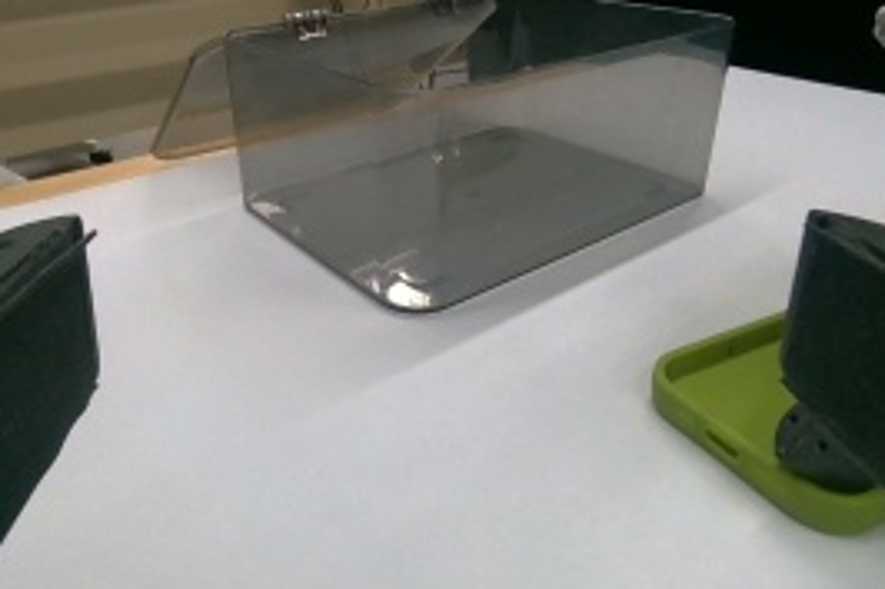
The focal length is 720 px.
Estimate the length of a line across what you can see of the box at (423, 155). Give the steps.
Actual span ≈ 25.6 cm
Endpoints: (242, 177), (715, 122)
Apparent span = sqrt((715 - 242)^2 + (177 - 122)^2) = 476 px
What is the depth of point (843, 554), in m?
0.19
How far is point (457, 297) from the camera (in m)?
0.31
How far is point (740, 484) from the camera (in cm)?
21.5
